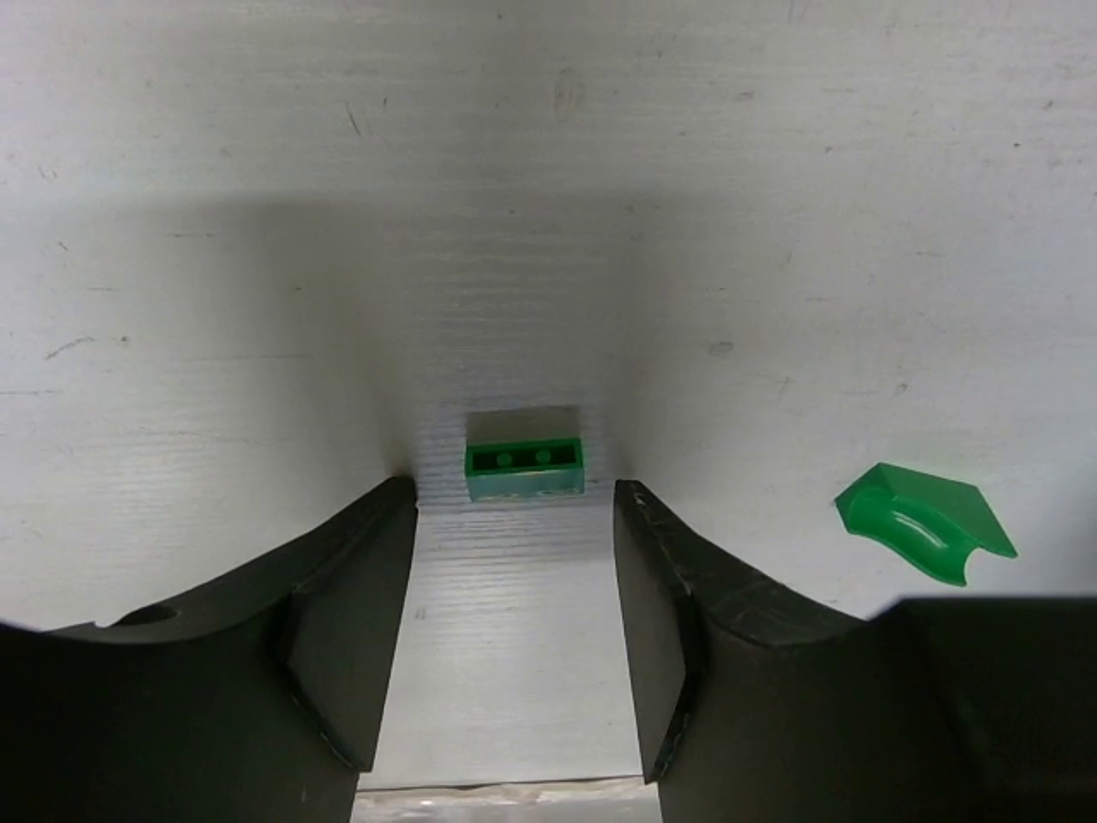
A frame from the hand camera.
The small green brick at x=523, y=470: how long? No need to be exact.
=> The span of the small green brick at x=523, y=470 along its longest direction is 24 millimeters.
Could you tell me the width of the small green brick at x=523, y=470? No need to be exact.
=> The real width of the small green brick at x=523, y=470 is roughly 12 millimeters.
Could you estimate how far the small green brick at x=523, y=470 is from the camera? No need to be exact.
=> The small green brick at x=523, y=470 appears at a camera distance of 135 millimeters.
